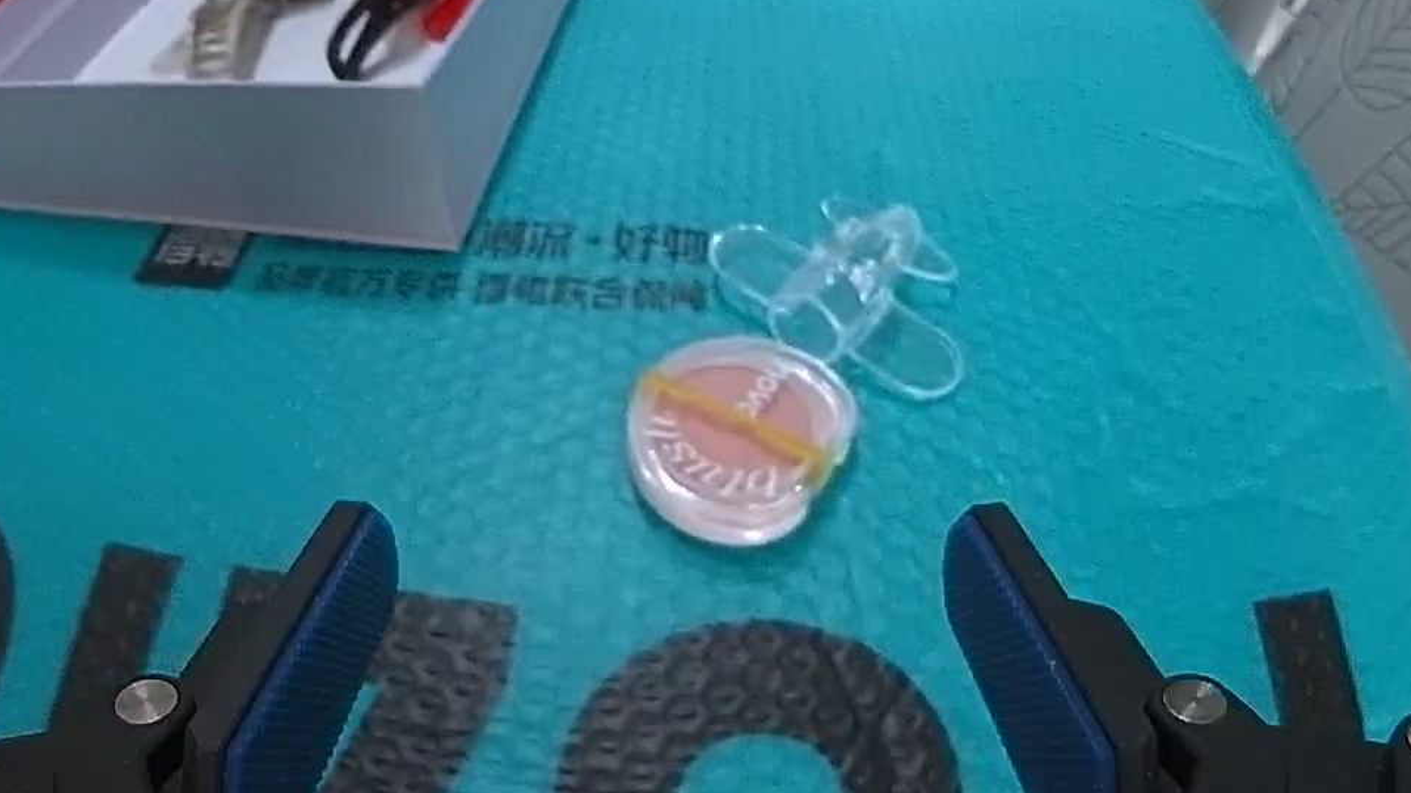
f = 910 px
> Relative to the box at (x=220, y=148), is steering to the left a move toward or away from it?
toward
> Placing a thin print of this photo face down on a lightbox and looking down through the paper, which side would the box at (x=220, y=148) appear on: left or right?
right
